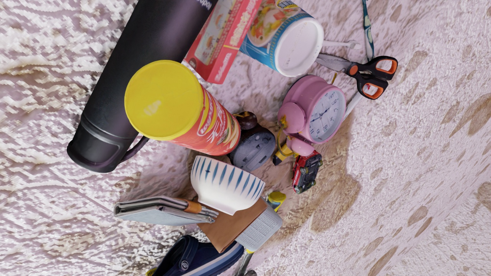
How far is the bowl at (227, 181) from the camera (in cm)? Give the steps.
Edges: (191, 167), (260, 196)
Actual size across the line of sight ≈ 11.5 cm
Size in pixels = √((260 - 191)² + (196 - 167)²) = 75 px
Focal length ≈ 350 px
Distance from the camera = focal length · actual size / size in pixels = 350 · 11.5 / 75 = 53.7 cm
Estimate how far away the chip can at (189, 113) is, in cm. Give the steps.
Edges: (142, 67), (224, 154)
Actual size across the line of sight ≈ 14.0 cm
Size in pixels = √((224 - 142)² + (154 - 67)²) = 120 px
Distance from the camera = focal length · actual size / size in pixels = 350 · 14.0 / 120 = 40.8 cm
